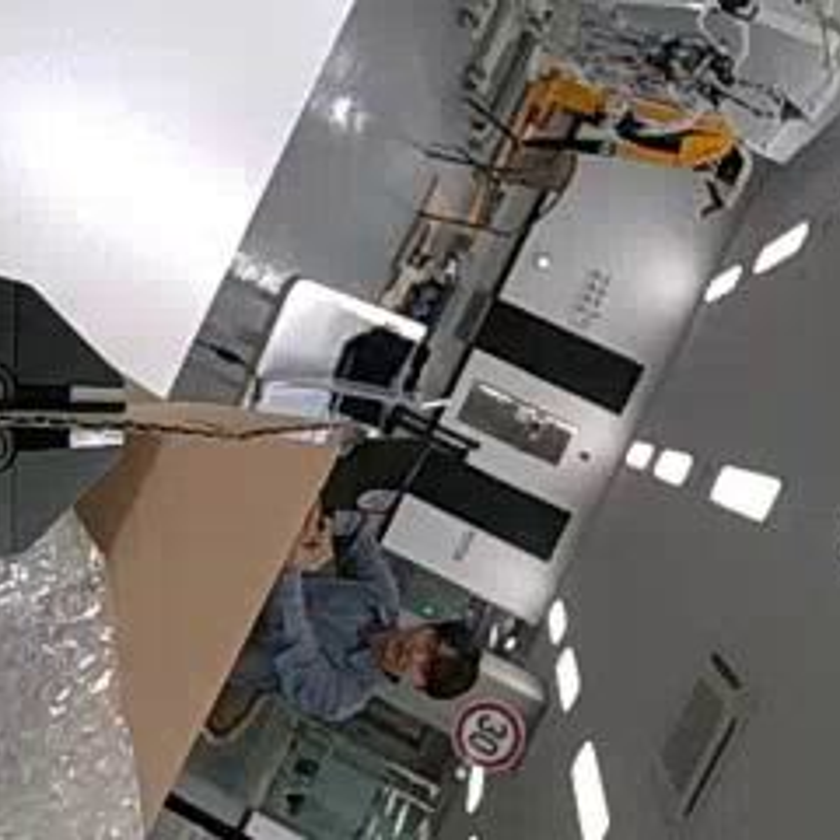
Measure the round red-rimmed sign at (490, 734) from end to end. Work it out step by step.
Actual span ≈ 45.8 cm
Edge pixels: (490, 701), (490, 771)
Span in the image = 771 - 701 = 70 px
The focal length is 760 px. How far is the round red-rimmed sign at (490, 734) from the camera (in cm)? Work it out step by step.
Distance from the camera = focal length * actual span / span in the image = 760 * 45.8 / 70 = 497.3 cm
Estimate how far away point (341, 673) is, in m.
1.905
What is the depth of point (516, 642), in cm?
1067.0
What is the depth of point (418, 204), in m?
4.337
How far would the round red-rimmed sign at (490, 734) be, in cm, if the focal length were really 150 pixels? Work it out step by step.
Distance from the camera = focal length * actual span / span in the image = 150 * 45.8 / 70 = 98.1 cm
